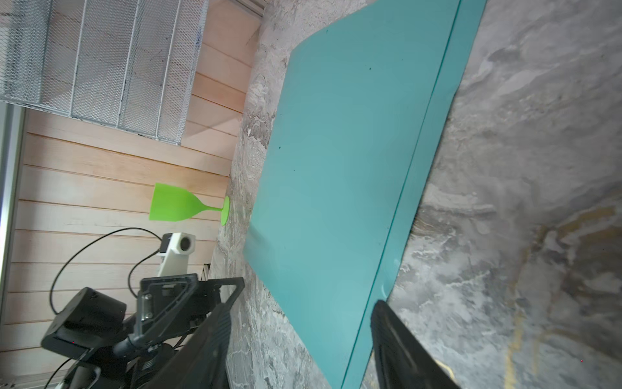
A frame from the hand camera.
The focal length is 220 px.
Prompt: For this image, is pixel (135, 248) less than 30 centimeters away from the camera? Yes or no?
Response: no

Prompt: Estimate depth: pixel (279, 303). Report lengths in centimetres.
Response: approx. 27 centimeters

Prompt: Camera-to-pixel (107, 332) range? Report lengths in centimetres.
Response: approx. 30 centimeters

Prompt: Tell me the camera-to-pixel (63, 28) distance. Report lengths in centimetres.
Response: approx. 44 centimeters

